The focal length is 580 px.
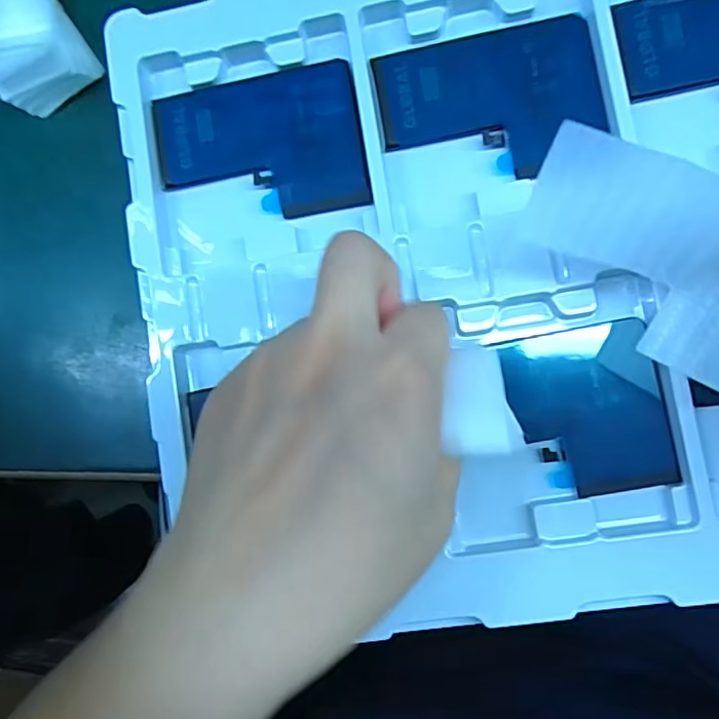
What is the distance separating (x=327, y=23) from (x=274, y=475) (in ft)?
0.66

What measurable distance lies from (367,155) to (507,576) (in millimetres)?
179

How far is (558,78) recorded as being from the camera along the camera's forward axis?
239 millimetres

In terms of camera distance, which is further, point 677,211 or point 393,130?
point 393,130

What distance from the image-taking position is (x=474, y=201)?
24.0cm

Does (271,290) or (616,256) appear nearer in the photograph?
(616,256)

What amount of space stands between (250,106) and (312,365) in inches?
5.83

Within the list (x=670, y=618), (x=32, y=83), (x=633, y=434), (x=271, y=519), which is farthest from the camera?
(x=670, y=618)

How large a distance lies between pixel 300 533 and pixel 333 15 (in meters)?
0.22

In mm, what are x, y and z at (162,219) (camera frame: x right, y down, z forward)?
(-87, -62, 255)

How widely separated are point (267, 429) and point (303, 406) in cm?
1.2

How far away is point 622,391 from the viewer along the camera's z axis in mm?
228

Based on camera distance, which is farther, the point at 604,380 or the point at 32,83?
the point at 32,83

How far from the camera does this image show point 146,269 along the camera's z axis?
249 millimetres

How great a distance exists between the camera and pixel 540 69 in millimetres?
241

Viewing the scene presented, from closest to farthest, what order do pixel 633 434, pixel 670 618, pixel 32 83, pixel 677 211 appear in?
pixel 677 211 < pixel 633 434 < pixel 32 83 < pixel 670 618

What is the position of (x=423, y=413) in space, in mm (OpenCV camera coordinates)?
(18, 15, 163)

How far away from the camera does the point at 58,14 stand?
0.29 metres

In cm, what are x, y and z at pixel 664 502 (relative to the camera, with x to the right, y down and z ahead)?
(11.9, 5.6, 22.6)

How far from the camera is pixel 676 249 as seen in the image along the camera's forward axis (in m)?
0.19

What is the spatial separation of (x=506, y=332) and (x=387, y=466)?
10.9 cm

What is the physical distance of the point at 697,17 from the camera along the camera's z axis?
0.772ft

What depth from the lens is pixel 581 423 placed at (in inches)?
9.05
